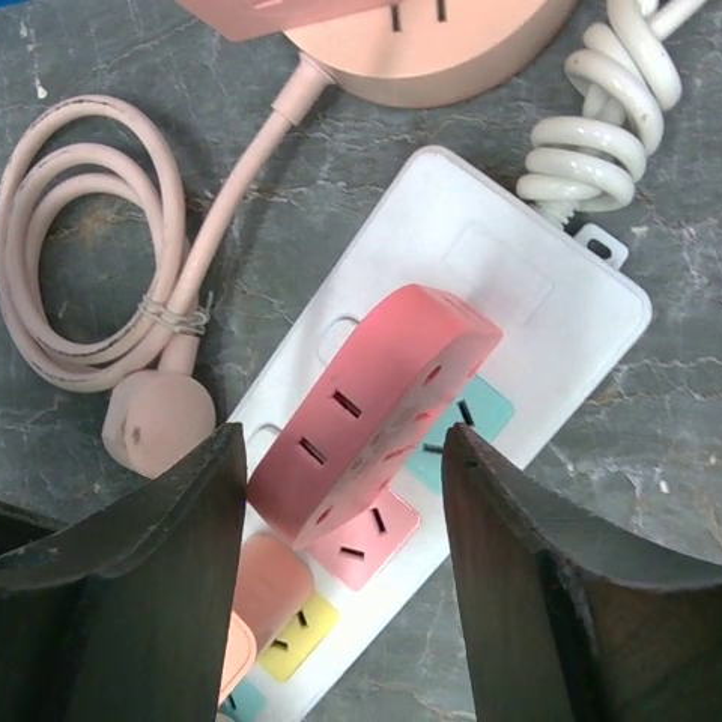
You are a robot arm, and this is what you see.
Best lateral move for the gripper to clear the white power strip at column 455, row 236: left.
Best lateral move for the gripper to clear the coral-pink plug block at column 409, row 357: left.
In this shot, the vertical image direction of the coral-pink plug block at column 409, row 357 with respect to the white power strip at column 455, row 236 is down.
